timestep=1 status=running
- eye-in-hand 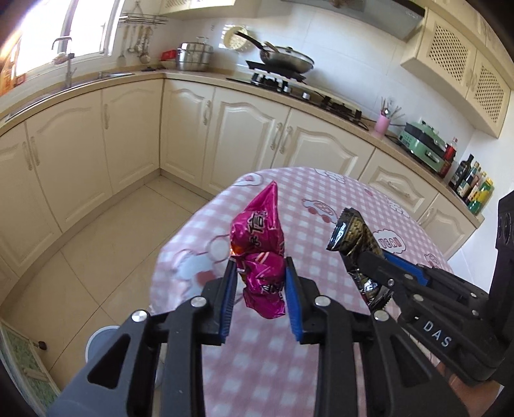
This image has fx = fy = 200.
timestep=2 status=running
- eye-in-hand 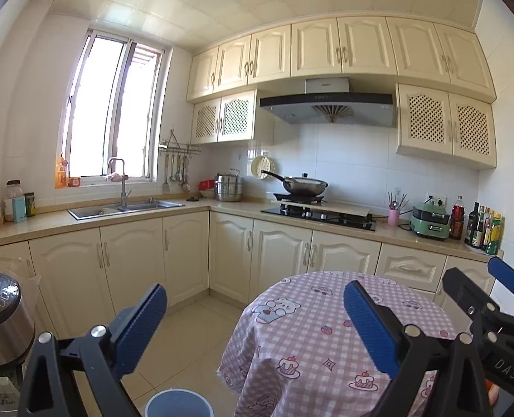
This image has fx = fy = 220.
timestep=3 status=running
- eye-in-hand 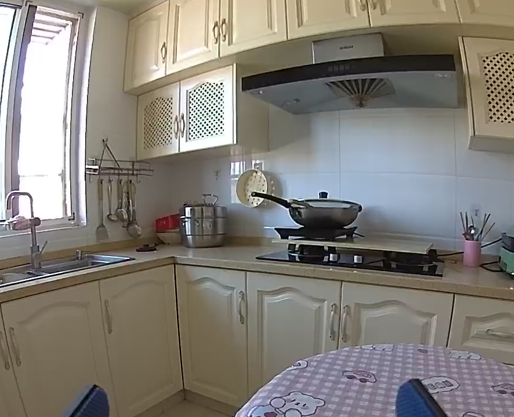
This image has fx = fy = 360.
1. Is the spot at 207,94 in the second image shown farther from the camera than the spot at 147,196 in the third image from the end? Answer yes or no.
yes
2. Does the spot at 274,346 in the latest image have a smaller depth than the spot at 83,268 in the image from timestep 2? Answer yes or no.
no
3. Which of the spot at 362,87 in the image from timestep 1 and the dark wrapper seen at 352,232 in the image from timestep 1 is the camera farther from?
spot at 362,87 in the image from timestep 1
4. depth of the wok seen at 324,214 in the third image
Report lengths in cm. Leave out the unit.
151.4
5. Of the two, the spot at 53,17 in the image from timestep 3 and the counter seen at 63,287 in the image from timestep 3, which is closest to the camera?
counter seen at 63,287 in the image from timestep 3
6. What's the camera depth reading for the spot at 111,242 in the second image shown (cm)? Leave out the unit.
100.7
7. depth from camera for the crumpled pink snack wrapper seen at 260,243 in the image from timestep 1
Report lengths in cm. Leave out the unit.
11.3
